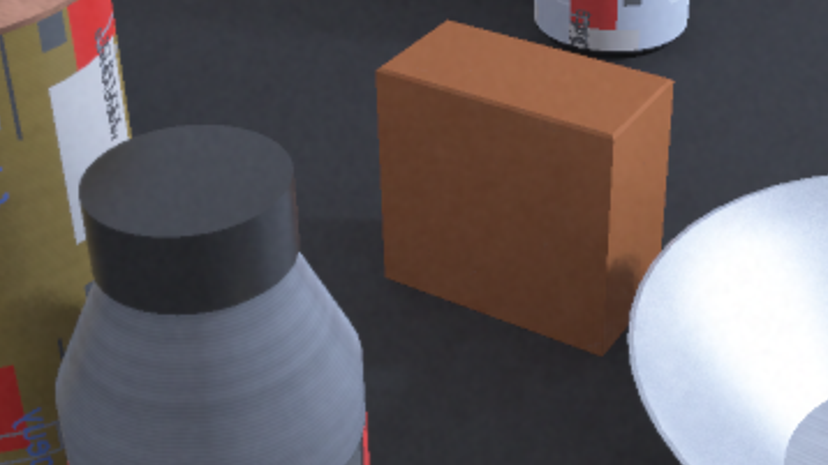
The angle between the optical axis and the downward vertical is 56°.
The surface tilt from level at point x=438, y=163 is 90°.
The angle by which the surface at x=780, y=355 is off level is 43°.
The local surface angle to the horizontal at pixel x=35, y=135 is 90°.
